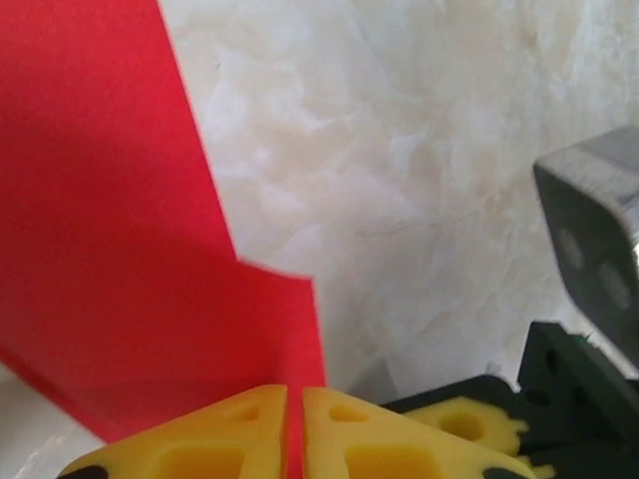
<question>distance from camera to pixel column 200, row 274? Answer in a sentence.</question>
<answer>The estimated depth of pixel column 200, row 274 from the camera is 11.4cm.</answer>
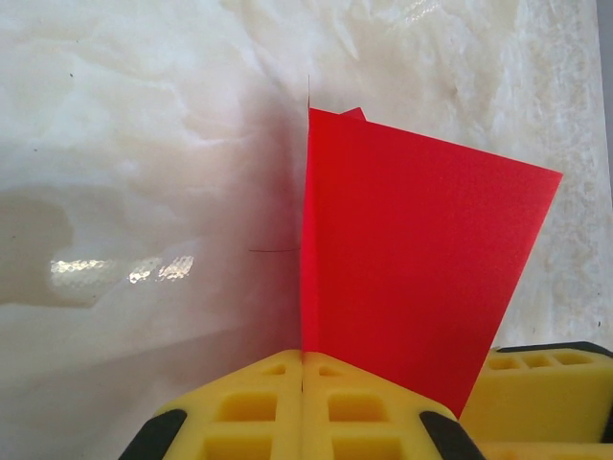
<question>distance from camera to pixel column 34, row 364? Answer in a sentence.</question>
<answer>The estimated depth of pixel column 34, row 364 from the camera is 8.1cm.</answer>
